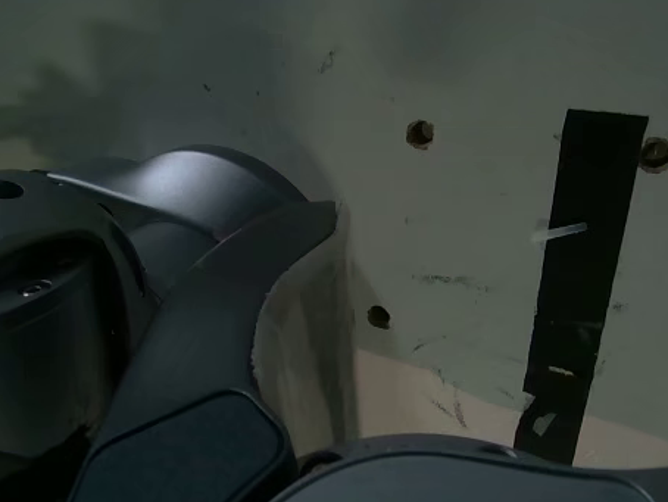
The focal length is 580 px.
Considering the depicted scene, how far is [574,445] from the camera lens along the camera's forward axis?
0.19m

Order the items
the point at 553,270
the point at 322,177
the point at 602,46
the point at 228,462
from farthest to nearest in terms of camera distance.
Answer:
1. the point at 322,177
2. the point at 553,270
3. the point at 602,46
4. the point at 228,462

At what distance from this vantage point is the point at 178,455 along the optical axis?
0.219ft

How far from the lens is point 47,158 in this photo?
25.4 cm

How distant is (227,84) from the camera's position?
0.20 meters

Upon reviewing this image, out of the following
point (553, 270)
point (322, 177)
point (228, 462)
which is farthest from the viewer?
point (322, 177)

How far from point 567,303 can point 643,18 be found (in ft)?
0.27

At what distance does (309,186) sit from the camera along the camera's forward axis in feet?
0.66

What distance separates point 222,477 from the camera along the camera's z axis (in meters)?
0.06

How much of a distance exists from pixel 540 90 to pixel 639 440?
0.384 feet

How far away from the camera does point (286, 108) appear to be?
195 millimetres

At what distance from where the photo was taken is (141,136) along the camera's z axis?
0.742 feet

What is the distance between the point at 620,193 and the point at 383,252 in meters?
0.08

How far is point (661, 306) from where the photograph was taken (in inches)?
6.51

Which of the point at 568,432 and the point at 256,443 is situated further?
the point at 568,432

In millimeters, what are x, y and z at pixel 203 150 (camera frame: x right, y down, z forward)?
(-47, -36, 211)

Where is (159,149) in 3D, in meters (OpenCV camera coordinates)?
(-0.068, -0.039, 0.224)

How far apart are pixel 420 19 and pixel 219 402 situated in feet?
0.44

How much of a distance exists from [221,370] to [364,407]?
0.528 feet

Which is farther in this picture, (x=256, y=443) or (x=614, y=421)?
(x=614, y=421)

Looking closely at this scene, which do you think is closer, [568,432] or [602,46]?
[602,46]

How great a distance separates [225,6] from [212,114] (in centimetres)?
3.7

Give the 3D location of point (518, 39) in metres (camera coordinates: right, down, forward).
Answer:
(0.051, -0.058, 0.157)
